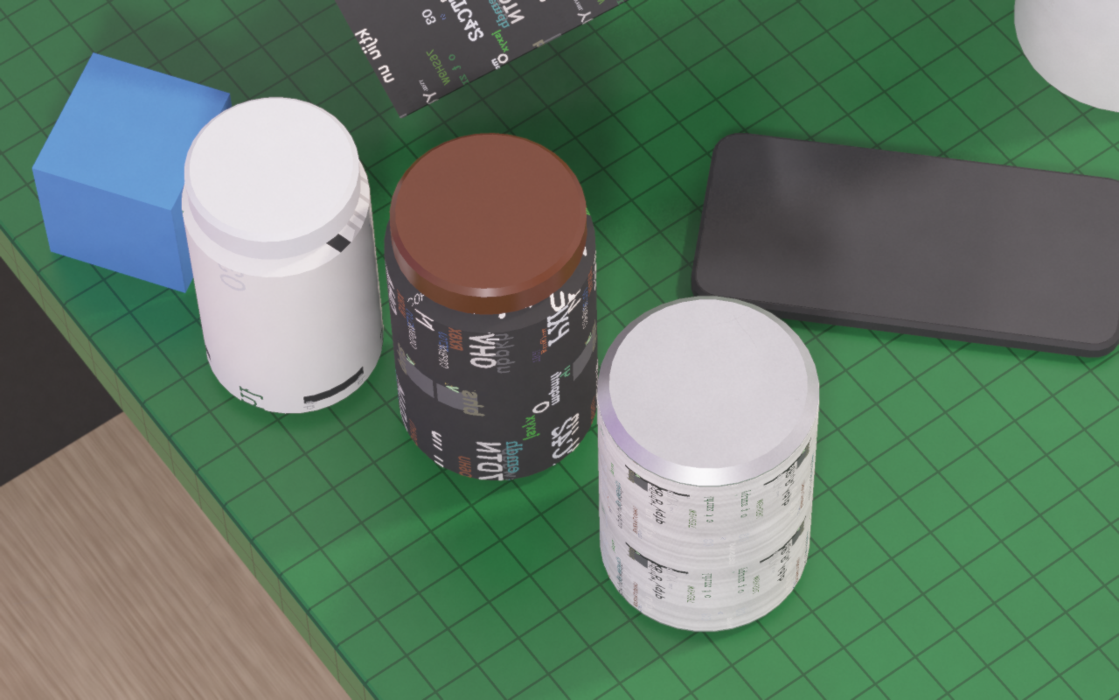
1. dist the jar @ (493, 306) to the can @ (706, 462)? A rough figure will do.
approx. 0.1 m
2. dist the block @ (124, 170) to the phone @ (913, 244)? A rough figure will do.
approx. 0.3 m
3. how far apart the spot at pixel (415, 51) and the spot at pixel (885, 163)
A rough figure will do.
approx. 0.2 m
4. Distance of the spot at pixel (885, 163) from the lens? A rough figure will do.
approx. 1.5 m
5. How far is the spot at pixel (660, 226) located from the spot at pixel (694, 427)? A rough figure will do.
approx. 0.2 m
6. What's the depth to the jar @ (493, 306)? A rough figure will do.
approx. 1.4 m
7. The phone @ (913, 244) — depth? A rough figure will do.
approx. 1.5 m
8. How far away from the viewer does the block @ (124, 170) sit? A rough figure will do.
approx. 1.5 m
